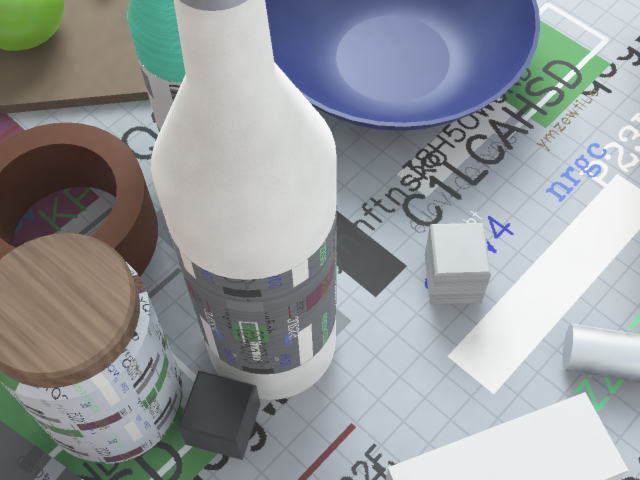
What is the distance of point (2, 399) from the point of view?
19.90 inches

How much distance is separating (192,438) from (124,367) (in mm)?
92

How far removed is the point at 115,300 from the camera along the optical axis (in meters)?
0.393

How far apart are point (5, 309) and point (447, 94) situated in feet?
1.110

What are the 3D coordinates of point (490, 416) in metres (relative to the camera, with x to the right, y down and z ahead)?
(0.096, 0.100, 0.496)

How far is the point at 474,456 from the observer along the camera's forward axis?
45.4 cm

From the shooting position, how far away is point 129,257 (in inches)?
20.45

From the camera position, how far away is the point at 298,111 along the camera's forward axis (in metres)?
0.331

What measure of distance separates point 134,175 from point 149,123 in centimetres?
9.0

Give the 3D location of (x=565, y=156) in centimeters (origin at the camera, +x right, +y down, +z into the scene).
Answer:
(16.3, -5.5, 58.4)

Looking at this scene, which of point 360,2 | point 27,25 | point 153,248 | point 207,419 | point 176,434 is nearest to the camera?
point 207,419

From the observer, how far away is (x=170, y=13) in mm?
438

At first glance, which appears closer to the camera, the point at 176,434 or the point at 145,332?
the point at 145,332

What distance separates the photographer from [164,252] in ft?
1.812

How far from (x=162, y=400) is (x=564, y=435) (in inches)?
8.29

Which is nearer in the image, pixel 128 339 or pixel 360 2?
pixel 128 339

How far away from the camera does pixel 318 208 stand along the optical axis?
1.158ft
